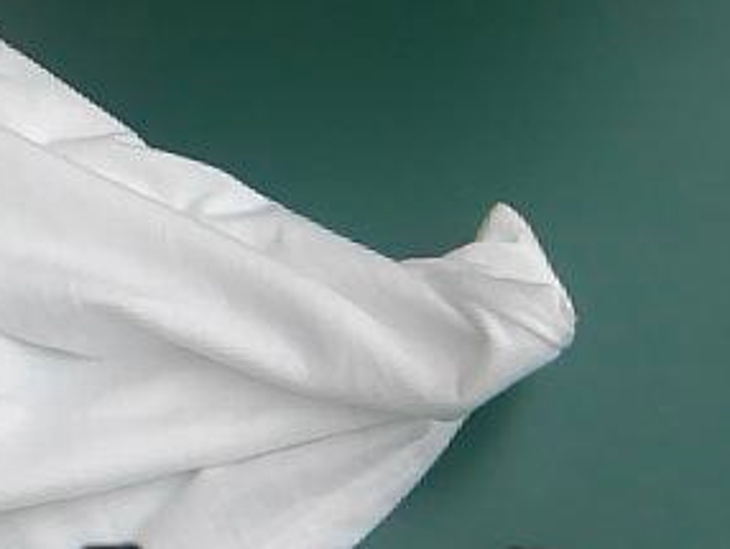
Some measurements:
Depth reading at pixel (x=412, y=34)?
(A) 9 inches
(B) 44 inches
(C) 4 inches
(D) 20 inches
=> (D)
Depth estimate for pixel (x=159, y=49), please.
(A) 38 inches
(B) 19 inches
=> (B)
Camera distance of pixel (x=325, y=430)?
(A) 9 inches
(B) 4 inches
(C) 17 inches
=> (C)
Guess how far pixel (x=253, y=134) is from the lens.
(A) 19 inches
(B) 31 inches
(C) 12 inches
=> (A)
